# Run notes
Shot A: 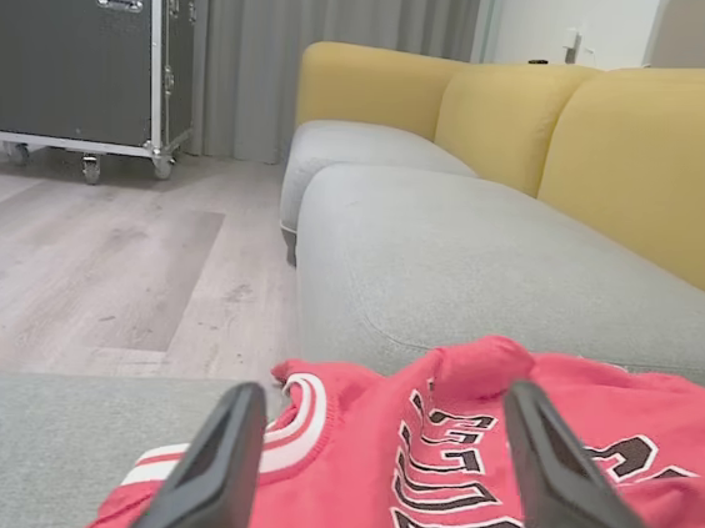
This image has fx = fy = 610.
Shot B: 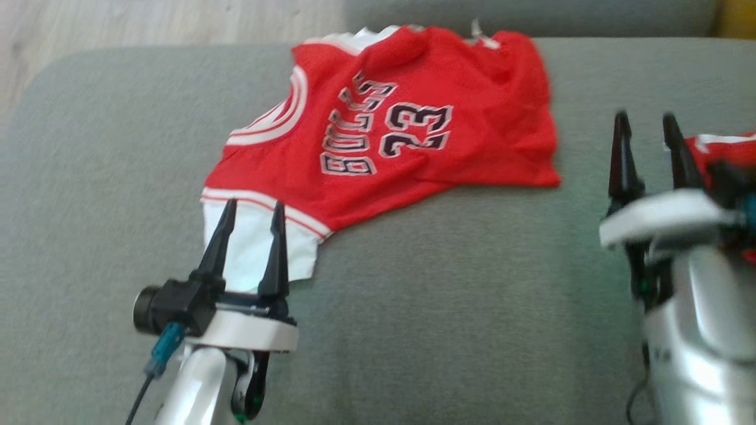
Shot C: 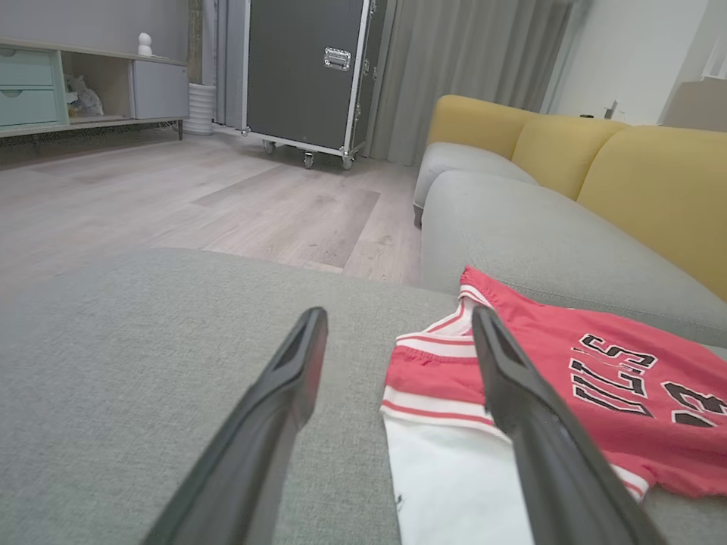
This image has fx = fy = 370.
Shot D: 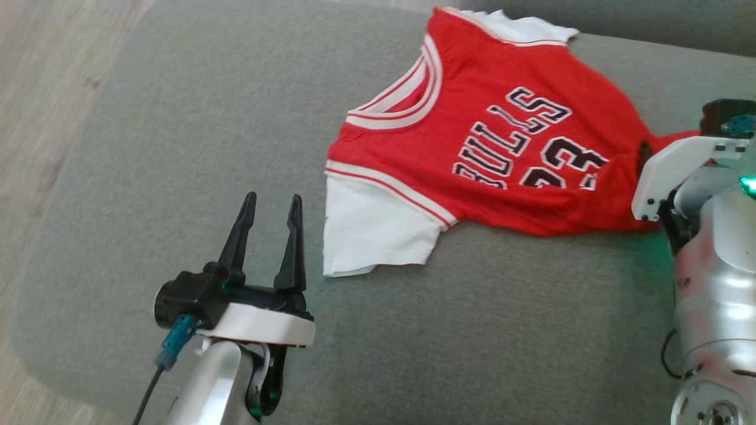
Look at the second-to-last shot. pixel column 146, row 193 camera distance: 1.64 metres
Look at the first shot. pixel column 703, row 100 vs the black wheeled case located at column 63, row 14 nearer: pixel column 703, row 100
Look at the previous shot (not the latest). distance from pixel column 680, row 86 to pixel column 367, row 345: 1.97 metres
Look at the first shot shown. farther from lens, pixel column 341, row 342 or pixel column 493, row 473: pixel column 341, row 342
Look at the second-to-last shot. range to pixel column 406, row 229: 1.80 metres
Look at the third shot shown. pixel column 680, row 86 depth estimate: 1.45 metres
